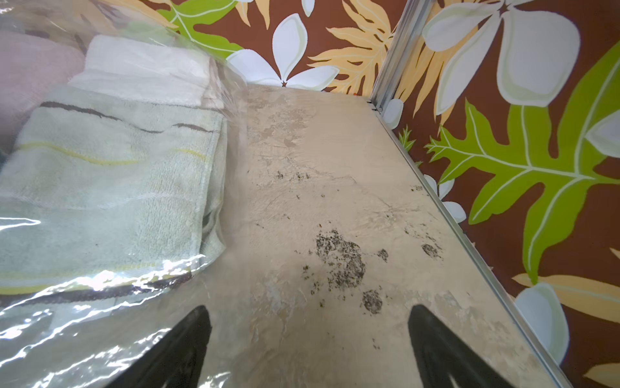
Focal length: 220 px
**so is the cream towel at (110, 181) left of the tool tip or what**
Yes.

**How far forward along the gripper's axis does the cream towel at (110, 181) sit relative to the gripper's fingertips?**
10.0 cm.

